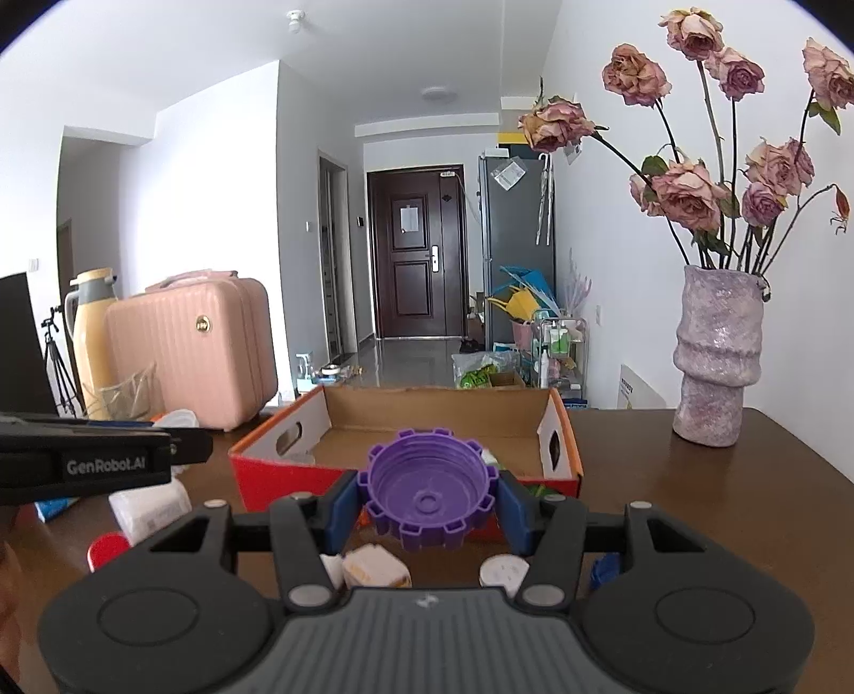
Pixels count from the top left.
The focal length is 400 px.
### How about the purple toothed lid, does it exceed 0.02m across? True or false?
True.

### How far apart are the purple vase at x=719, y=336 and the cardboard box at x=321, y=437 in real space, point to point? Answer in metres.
0.553m.

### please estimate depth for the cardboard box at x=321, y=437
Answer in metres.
0.546m.

